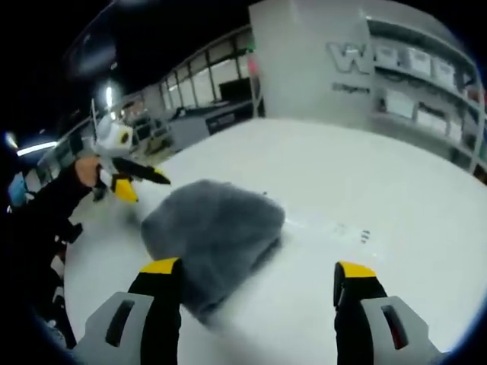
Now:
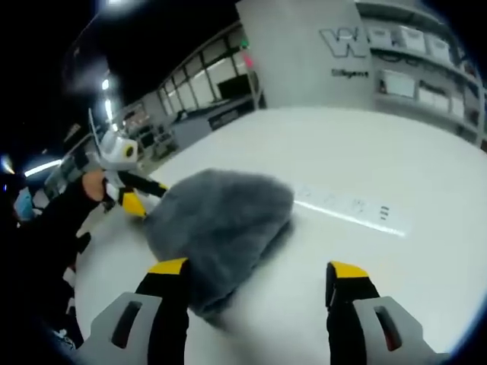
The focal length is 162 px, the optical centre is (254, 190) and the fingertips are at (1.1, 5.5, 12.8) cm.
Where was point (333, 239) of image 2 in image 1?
[316, 256]
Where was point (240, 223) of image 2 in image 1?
[233, 236]
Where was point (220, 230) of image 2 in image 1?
[215, 240]
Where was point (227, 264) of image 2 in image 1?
[221, 272]
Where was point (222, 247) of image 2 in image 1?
[216, 256]
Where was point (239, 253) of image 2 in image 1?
[232, 264]
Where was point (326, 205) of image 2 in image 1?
[312, 224]
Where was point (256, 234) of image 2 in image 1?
[248, 248]
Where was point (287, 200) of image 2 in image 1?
[278, 219]
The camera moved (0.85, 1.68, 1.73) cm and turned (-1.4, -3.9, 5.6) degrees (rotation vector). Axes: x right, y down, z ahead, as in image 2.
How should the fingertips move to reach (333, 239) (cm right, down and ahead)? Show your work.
Match in image 1: (316, 256)
Lens distortion: too large to triangulate
Estimated depth ≈ 17.1 cm
Right of the camera ≈ 9.5 cm
Down from the camera ≈ 5.9 cm
From the fingertips = (right, down, depth) − fingertips = (9.5, 5.9, 17.1) − (1.1, 5.5, 12.8) = (8.4, 0.4, 4.3) cm
Between the fingers? no
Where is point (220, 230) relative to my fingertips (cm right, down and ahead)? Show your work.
Match in image 1: (215, 240)
Lens distortion: small
Without the rotation = (215, 240) rotated by (1.4, 3.9, -5.6) degrees = (231, 238)
Disparity in x = 231 − 220 = 11 px
Pixels from centre = 231 − 254 = -23 px
Depth = (focal length × move right − pixels from centre × move ahead) ÷ disparity = (162 × 0.85 − (-23) × 1.73) ÷ 11 = (137.7 − (-39.79)) ÷ 11 = 177.49 ÷ 11 = 16.1 cm
Right of the camera ≈ -3.6 cm
Down from the camera ≈ 4.2 cm
From the fingertips = (right, down, depth) − fingertips = (-3.6, 4.2, 16.1) − (1.1, 5.5, 12.8) = (-4.7, -1.3, 3.3) cm
Between the fingers? no
